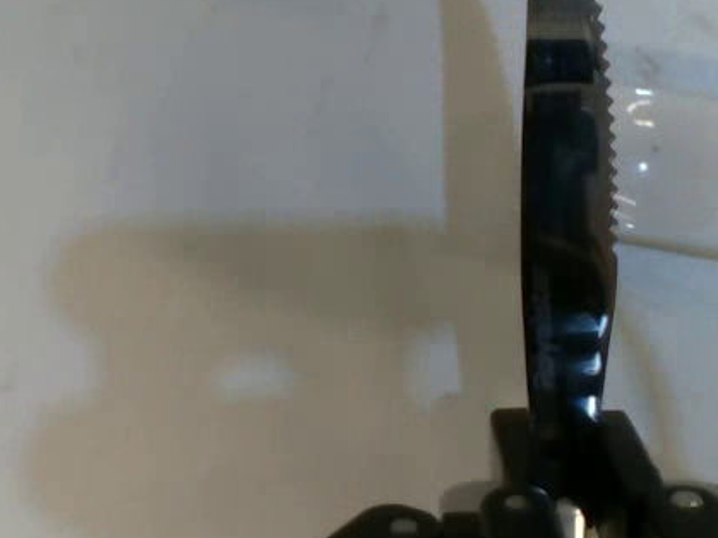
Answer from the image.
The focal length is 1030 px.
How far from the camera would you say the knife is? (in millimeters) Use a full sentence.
Along the camera's viewing axis, the knife is 166 millimetres out.
